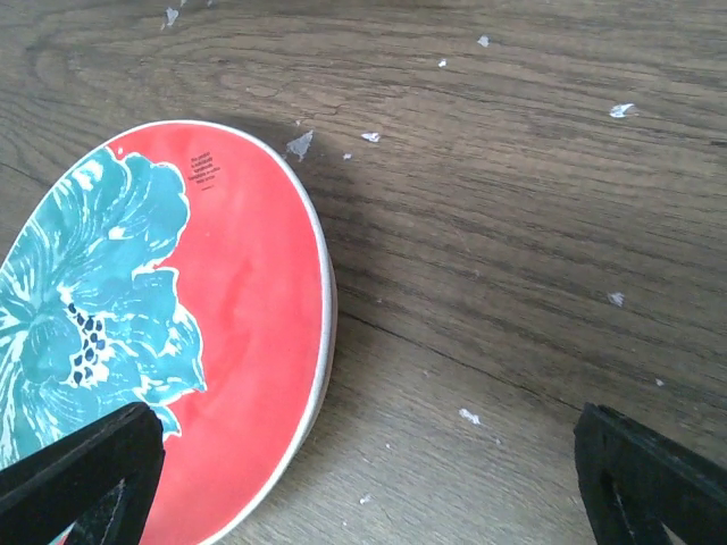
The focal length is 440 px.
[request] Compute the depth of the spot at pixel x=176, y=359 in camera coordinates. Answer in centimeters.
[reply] Somewhere near 22.0 centimeters.
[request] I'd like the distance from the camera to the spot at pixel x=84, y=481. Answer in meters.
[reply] Roughly 0.069 meters from the viewpoint.
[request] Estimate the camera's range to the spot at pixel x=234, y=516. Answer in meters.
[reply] I'd say 0.175 meters.
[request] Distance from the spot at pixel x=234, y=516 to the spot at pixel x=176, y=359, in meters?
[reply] Roughly 0.082 meters in a straight line.
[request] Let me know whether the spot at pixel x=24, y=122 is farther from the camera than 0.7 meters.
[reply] No.
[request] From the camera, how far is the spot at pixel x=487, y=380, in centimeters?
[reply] 19.0 centimeters or so.
